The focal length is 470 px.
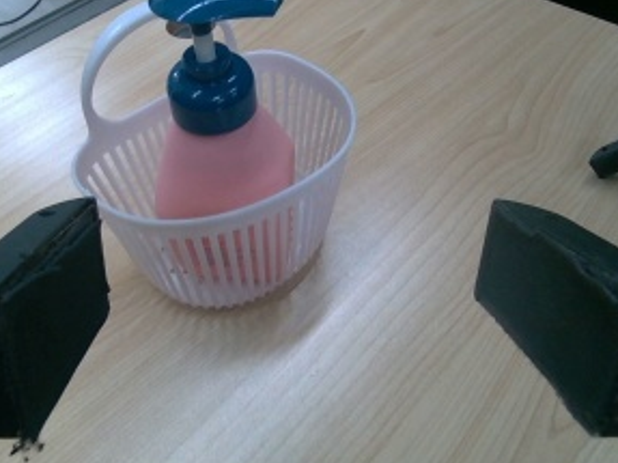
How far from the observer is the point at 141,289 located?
28.2cm

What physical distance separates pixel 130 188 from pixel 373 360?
16.5cm

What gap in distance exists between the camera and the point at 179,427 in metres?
0.238

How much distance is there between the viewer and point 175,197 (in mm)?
221

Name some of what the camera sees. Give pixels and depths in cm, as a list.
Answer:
- pink pump bottle (225,164): 20.7 cm
- basket (237,248): 22.5 cm
- worktop (408,382): 25.7 cm

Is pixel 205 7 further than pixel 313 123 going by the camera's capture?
No

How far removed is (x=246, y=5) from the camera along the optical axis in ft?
0.521

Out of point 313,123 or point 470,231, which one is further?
point 470,231

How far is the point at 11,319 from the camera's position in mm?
64

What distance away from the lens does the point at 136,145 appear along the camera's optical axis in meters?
0.243

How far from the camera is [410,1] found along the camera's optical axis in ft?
1.537

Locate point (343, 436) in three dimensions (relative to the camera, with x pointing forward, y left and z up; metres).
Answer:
(0.240, -0.017, -0.104)

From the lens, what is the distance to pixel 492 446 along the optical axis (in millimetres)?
240

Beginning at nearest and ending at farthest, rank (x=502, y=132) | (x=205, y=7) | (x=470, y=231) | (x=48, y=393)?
(x=48, y=393)
(x=205, y=7)
(x=470, y=231)
(x=502, y=132)

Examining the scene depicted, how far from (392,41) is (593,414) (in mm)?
406

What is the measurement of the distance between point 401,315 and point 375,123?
0.160 metres

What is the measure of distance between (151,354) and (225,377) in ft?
0.147

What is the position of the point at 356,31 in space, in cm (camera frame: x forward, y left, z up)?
(43.9, -4.3, 18.6)
